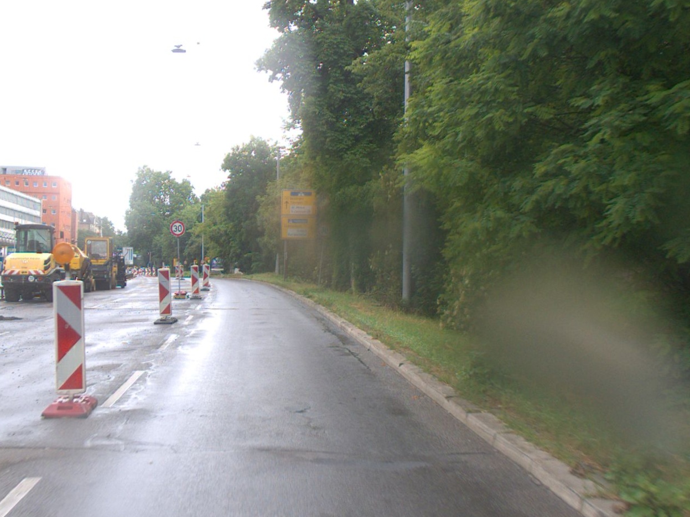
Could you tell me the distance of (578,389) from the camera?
35.9 ft

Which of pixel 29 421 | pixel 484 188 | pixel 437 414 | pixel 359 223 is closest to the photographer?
pixel 29 421

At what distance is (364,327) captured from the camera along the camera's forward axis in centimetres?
1815

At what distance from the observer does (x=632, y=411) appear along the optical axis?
940cm

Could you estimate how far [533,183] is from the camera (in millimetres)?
11700

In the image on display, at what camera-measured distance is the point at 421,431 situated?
785 centimetres

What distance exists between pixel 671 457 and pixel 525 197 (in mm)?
5680

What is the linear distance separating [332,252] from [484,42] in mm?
41977

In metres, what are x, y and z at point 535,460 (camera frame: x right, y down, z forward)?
(1.42, 1.44, 6.79)

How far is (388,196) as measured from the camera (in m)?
34.7

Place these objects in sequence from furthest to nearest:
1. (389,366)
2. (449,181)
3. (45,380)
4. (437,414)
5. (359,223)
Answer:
1. (359,223)
2. (389,366)
3. (449,181)
4. (45,380)
5. (437,414)

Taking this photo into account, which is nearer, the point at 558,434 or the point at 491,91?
the point at 558,434

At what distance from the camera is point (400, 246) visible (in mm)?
32701

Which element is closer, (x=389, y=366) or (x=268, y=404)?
(x=268, y=404)

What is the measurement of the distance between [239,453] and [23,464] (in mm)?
1570

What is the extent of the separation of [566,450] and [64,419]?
458 cm

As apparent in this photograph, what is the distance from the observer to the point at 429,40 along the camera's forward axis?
40.1ft

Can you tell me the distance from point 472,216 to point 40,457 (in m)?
6.61

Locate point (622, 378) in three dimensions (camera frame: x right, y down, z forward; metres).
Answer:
(3.69, 1.53, 12.22)

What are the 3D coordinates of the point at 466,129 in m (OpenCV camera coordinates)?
(1.61, -1.64, 12.10)

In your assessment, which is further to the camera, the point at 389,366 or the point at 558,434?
the point at 389,366

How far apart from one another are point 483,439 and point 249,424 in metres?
2.04

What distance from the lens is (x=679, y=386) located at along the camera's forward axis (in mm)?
10924
